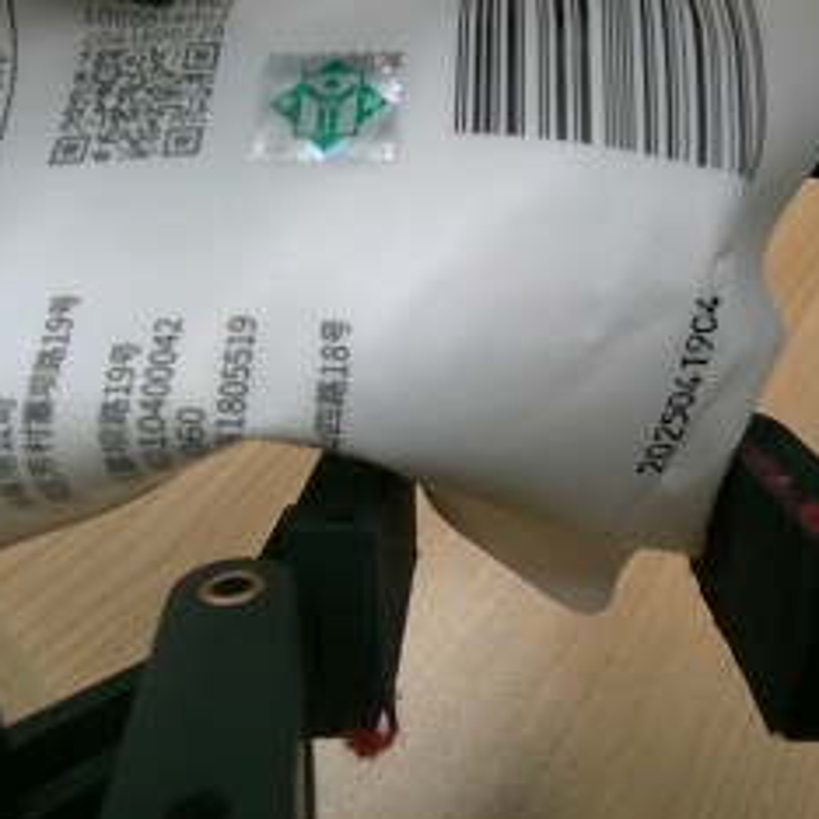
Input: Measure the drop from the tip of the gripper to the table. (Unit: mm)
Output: 73 mm
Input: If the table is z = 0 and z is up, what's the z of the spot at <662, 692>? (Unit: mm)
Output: 0 mm
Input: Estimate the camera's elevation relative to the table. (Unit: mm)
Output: 151 mm
